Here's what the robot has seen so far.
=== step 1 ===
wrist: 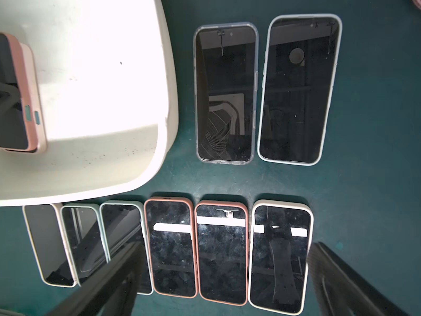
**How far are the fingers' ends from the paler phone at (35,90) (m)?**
0.350

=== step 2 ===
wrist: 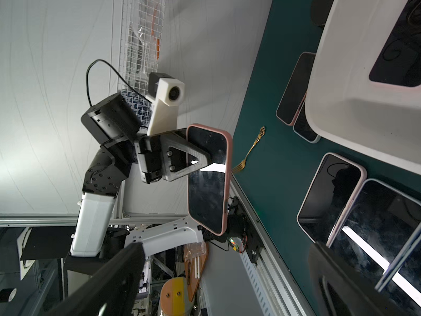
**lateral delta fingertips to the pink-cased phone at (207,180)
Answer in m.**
0.020 to the left

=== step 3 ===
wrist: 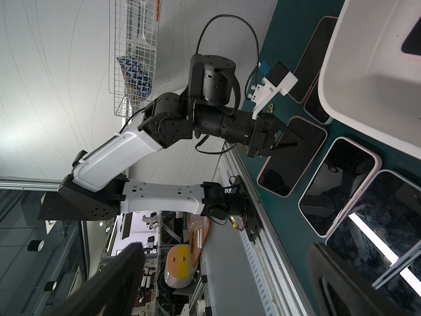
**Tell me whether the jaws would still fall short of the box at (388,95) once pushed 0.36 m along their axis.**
no

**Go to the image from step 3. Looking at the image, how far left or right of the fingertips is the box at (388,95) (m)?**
0.220 to the right

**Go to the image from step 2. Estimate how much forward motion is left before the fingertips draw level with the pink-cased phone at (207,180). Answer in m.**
0.133

